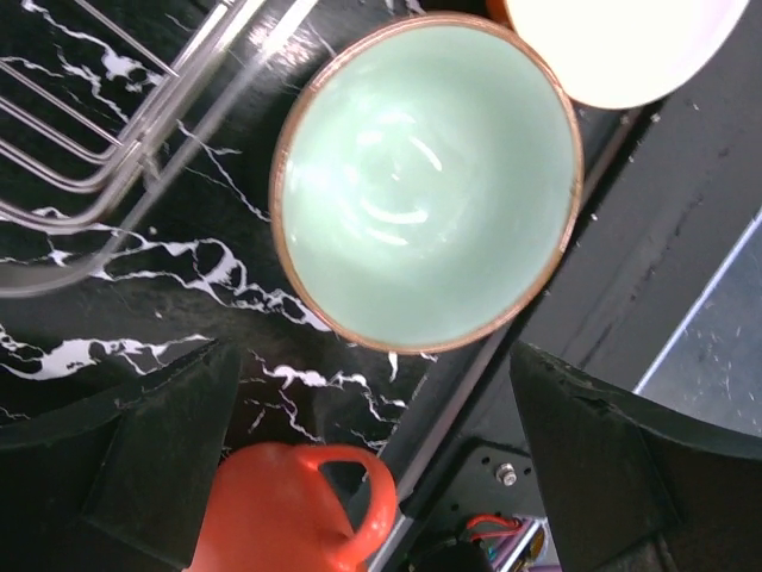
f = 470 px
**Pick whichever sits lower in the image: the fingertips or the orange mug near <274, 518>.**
the orange mug near <274, 518>

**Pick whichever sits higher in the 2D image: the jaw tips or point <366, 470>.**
the jaw tips

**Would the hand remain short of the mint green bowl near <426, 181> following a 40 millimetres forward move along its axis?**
yes

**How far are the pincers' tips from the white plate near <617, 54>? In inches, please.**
5.8 inches

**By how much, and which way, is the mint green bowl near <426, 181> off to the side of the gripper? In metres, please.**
right by 0.021 metres

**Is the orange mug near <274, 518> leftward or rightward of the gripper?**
left

